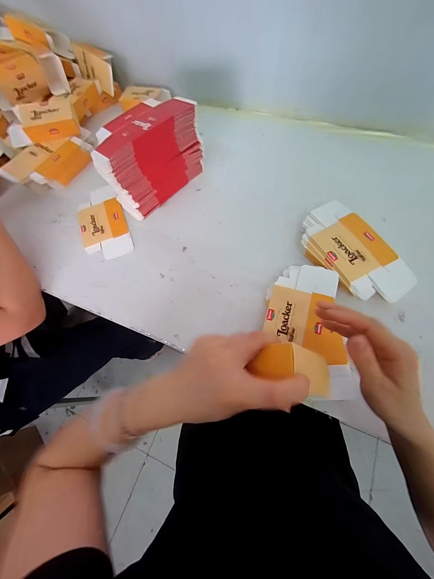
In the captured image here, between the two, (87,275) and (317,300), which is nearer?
(317,300)

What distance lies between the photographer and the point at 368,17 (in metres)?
0.416

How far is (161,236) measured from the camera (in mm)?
497

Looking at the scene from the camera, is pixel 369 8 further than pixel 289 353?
Yes

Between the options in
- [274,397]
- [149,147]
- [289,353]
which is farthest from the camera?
[149,147]

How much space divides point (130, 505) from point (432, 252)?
1317 millimetres

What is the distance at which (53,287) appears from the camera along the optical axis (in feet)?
1.536

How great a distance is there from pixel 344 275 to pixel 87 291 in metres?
0.520

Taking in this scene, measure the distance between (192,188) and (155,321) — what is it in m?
0.348

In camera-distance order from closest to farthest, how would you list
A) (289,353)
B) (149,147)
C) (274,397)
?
1. (274,397)
2. (289,353)
3. (149,147)

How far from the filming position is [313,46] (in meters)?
0.473

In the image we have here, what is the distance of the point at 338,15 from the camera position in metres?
0.425

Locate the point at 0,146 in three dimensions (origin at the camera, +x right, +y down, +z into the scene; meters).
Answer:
(-0.593, -0.390, 0.577)

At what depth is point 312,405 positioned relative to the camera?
0.351m

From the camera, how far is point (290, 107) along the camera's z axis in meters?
0.573

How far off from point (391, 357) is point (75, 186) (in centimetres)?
74.5

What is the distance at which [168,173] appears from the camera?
498mm

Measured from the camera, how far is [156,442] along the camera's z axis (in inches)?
38.60

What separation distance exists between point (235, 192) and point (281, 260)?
21.6 cm

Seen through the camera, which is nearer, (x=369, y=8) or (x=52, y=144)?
(x=369, y=8)

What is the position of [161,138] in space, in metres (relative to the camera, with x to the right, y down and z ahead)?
(-0.111, -0.304, 0.425)

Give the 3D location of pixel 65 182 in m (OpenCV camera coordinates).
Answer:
(-0.412, -0.290, 0.575)

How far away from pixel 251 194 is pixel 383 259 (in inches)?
12.20
